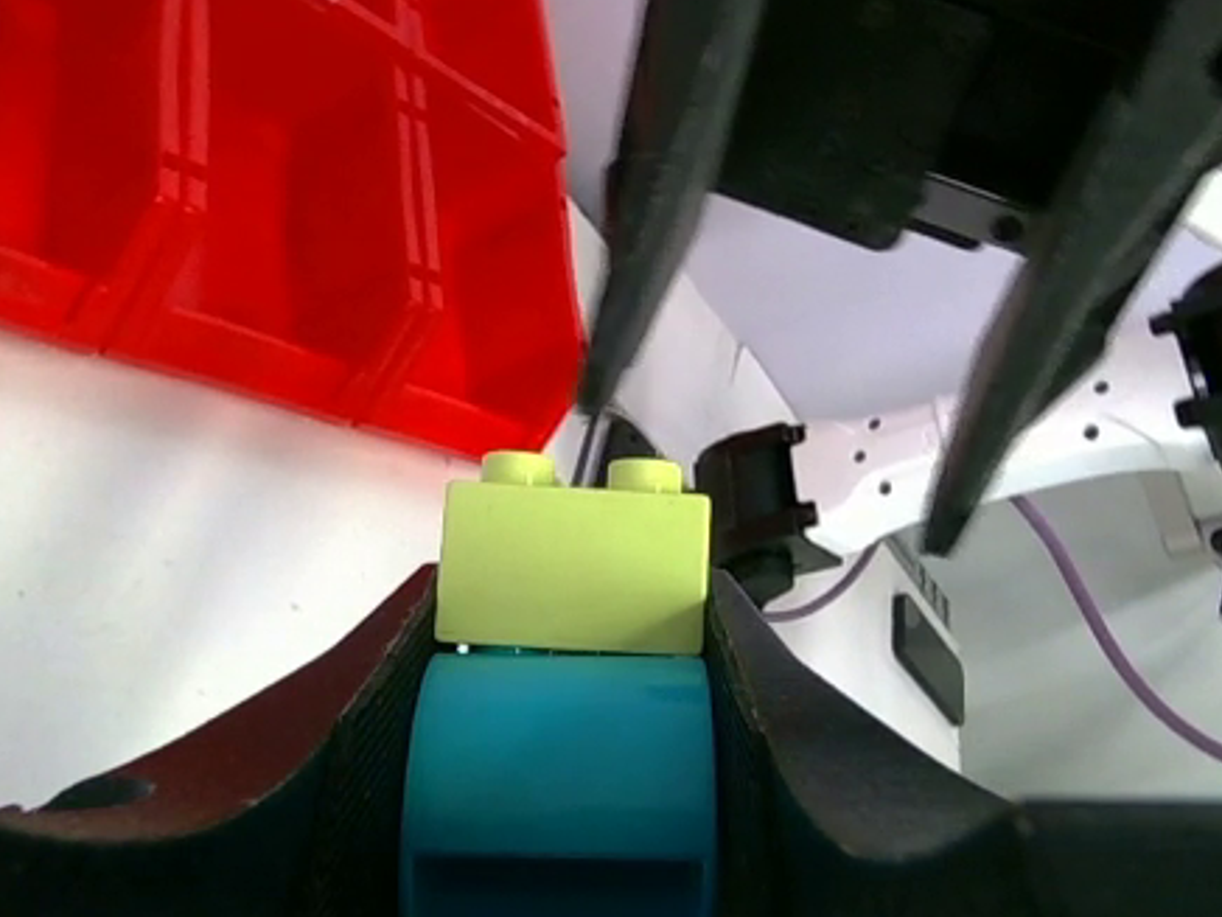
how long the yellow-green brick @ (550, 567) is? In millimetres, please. 29 mm
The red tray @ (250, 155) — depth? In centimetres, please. 52.9 cm
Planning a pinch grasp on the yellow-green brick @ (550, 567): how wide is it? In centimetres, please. 1.8 cm
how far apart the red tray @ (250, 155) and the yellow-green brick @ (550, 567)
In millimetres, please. 467 mm
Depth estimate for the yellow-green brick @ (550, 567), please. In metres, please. 0.123 m
